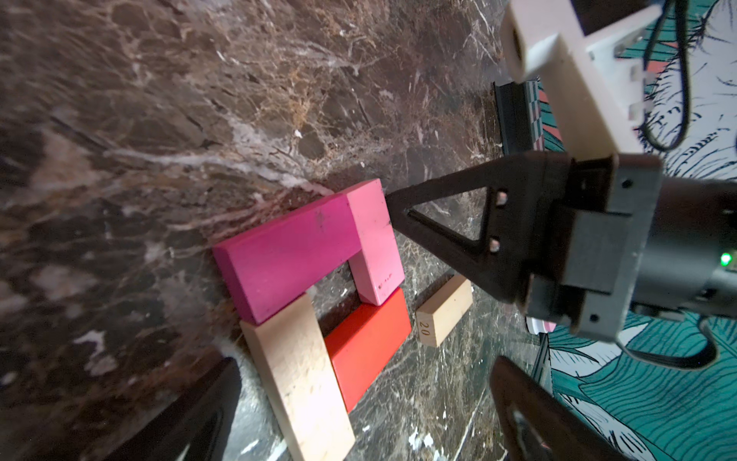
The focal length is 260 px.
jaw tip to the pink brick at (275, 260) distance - 5 centimeters.
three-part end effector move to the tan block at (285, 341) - Left by 3 centimeters / up by 1 centimeter / forward by 1 centimeter.
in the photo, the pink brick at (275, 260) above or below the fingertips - Above.
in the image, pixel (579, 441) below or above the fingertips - Below.
